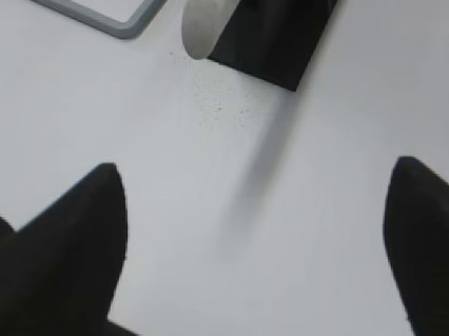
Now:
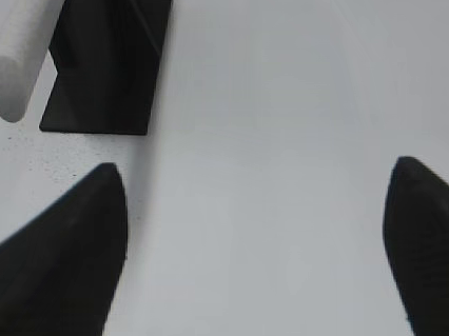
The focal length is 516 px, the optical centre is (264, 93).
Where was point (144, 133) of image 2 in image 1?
[294, 88]
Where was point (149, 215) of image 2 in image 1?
[277, 173]
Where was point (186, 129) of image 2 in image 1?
[335, 98]
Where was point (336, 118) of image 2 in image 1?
out of view
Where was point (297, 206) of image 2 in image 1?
hidden
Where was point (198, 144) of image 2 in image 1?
[343, 119]
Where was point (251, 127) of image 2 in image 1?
[401, 119]
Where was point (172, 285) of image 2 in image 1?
[281, 250]
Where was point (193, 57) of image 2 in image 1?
[362, 25]
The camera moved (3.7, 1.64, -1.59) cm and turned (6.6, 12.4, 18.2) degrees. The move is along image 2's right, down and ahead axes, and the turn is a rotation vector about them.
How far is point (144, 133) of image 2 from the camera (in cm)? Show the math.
Same point in image 1: (294, 88)
Lens distortion: small
Corrected for the turn = (294, 88) rotated by (-6.6, -12.4, -18.2) degrees = (190, 156)
Parallax in x = 190 − 144 = 46 px
Pixels from centre = 190 − 264 = -74 px
Depth = (focal length × move right − pixels from centre × move ahead) ÷ parallax = (516 × 3.7 − (-74) × (-1.59)) ÷ 46 = (1909.2 − 117.66) ÷ 46 = 1791.54 ÷ 46 = 38.9 cm
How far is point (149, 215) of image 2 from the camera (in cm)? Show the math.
Same point in image 1: (277, 173)
Lens distortion: small
Corrected for the turn = (277, 173) rotated by (-6.6, -12.4, -18.2) degrees = (200, 245)
Parallax in x = 200 − 149 = 51 px
Pixels from centre = 200 − 264 = -64 px
Depth = (focal length × move right − pixels from centre × move ahead) ÷ parallax = (516 × 3.7 − (-64) × (-1.59)) ÷ 51 = (1909.2 − 101.76) ÷ 51 = 1807.44 ÷ 51 = 35.4 cm
